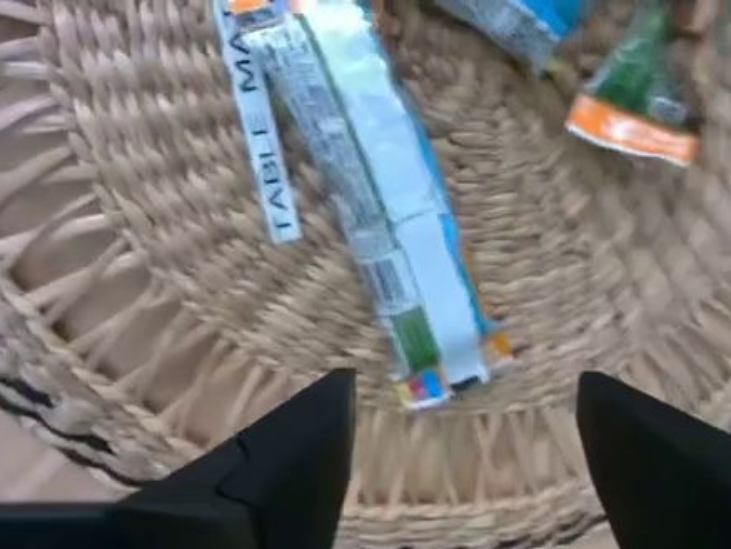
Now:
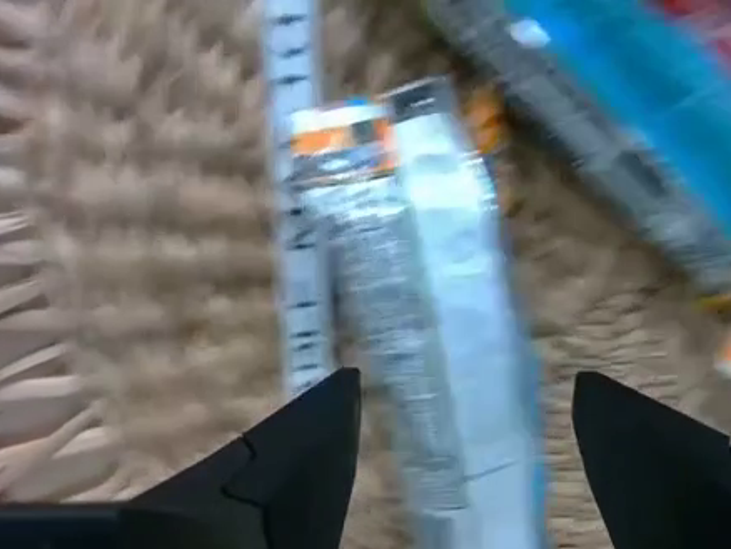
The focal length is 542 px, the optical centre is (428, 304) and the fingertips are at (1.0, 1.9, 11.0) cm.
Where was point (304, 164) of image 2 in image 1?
[241, 20]
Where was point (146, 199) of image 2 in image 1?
[134, 73]
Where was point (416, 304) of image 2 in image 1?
[333, 99]
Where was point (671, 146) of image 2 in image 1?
out of view
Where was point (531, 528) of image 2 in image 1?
[456, 263]
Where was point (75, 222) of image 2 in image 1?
[87, 96]
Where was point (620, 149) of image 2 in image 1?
out of view
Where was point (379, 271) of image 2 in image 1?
[302, 80]
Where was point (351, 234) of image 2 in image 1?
[278, 56]
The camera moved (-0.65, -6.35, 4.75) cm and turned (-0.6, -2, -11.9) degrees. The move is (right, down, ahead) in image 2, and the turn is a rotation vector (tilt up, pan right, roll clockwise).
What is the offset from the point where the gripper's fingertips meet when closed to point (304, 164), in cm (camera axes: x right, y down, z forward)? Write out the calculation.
Same point in image 1: (241, 20)
Lens distortion: small
Without the rotation = (241, 20) rotated by (0.6, 2, 11.9) degrees = (323, -15)
Shift in y = -15 - 164 = -179 px
Pixels from centre = -15 - 304 = -319 px
Depth = (focal length * move down - pixels from centre * move ahead) / shift = (542 * (-6.35) - (-319) * 4.75) / (-179) = (-3441.7 - (-1515.25)) / (-179) = -1926.45 / (-179) = 10.8 cm
Right of the camera = (x - centre x) * depth / focal length = (304 - 428) * 10.8 / 542 = -2.5 cm
Down from the camera = (y - centre y) * depth / focal length = (164 - 304) * 10.8 / 542 = -2.8 cm
From the fingertips = (right, down, depth) - fingertips = (-2.5, -2.8, 10.8) - (1.0, 1.9, 11.0) = (-3.5, -4.7, -0.2) cm
Between the fingers? no
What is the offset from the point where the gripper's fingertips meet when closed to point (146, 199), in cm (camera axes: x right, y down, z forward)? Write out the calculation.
Same point in image 1: (134, 73)
Lens distortion: small
Without the rotation = (134, 73) rotated by (0.6, 2, 11.9) degrees = (210, 17)
Shift in y = 17 - 199 = -182 px
Pixels from centre = 17 - 304 = -287 px
Depth = (focal length * move down - pixels from centre * move ahead) / shift = (542 * (-6.35) - (-287) * 4.75) / (-182) = (-3441.7 - (-1363.25)) / (-182) = -2078.45 / (-182) = 11.4 cm
Right of the camera = (x - centre x) * depth / focal length = (146 - 428) * 11.4 / 542 = -5.9 cm
Down from the camera = (y - centre y) * depth / focal length = (199 - 304) * 11.4 / 542 = -2.2 cm
From the fingertips = (right, down, depth) - fingertips = (-5.9, -2.2, 11.4) - (1.0, 1.9, 11.0) = (-6.9, -4.1, 0.4) cm
Between the fingers? no
